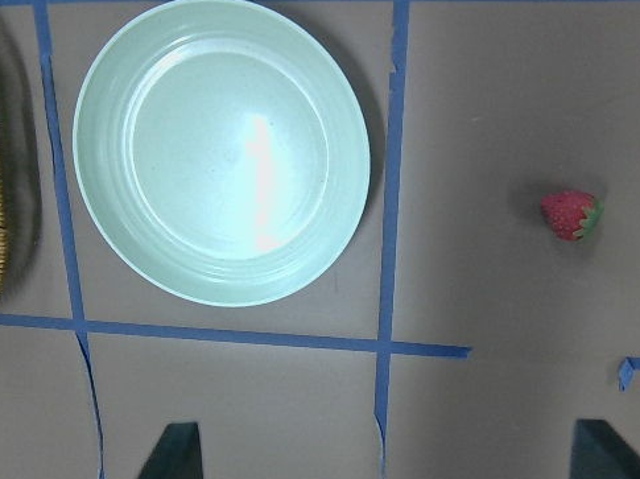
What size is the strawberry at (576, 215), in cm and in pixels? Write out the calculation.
Physical span ~ 3.2 cm
Edge pixels: (544, 215), (599, 215)
Span in the image = 599 - 544 = 55 px
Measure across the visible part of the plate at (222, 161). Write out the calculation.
Physical span ~ 19.5 cm
Edge pixels: (74, 151), (368, 151)
Span in the image = 368 - 74 = 294 px
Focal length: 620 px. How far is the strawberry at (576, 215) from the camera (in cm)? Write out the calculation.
Distance from the camera = focal length * physical span / span in the image = 620 * 3.2 / 55 = 36.1 cm
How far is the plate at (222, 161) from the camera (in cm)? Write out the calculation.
Distance from the camera = focal length * physical span / span in the image = 620 * 19.5 / 294 = 41.1 cm
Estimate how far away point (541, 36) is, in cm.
36.8
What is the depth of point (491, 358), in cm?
44.1
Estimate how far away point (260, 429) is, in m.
0.49
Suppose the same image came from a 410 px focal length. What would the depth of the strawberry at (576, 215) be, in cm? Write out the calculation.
Distance from the camera = focal length * physical span / span in the image = 410 * 3.2 / 55 = 23.9 cm
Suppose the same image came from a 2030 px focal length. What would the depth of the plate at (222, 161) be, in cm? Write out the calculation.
Distance from the camera = focal length * physical span / span in the image = 2030 * 19.5 / 294 = 134.6 cm
